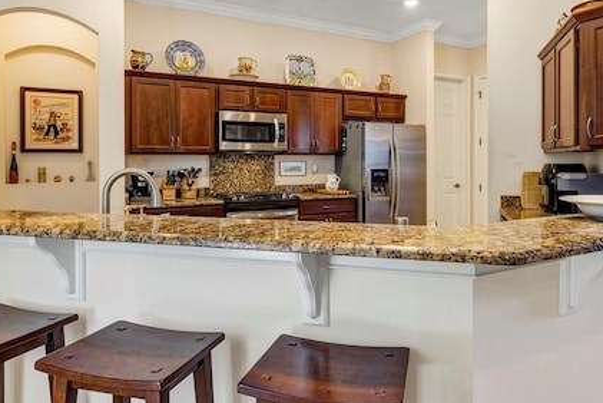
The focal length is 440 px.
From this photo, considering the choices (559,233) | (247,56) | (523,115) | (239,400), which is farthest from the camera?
(247,56)

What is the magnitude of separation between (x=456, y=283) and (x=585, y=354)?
70 cm

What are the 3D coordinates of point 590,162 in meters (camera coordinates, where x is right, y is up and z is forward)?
(2.13, 0.28, 3.10)

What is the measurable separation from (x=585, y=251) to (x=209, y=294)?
1.19 metres

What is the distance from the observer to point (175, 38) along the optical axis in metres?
4.60

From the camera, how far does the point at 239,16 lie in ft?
15.9

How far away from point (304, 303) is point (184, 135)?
3285 millimetres

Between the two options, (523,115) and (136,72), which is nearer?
(523,115)

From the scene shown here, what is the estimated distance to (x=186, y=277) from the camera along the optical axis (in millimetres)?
1638

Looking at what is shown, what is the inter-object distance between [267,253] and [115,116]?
2.87 metres

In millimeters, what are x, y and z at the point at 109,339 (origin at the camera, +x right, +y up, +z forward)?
(-610, -434, 1507)

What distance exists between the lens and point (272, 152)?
4.80m

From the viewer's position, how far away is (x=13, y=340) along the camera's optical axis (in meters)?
1.55

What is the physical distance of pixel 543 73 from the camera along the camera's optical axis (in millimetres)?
3195

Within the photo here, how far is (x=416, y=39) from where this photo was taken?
5.26m

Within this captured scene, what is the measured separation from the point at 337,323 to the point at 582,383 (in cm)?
94

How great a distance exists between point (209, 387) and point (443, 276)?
2.68 ft

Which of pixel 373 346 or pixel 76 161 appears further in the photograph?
pixel 76 161

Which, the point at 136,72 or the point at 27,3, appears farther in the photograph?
the point at 136,72

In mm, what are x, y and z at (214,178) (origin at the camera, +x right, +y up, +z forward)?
(-944, 264, 4900)

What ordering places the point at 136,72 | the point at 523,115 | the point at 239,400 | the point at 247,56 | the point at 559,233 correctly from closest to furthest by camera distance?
the point at 559,233
the point at 239,400
the point at 523,115
the point at 136,72
the point at 247,56

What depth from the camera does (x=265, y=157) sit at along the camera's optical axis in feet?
16.9

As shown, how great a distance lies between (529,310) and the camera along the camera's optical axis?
4.66ft
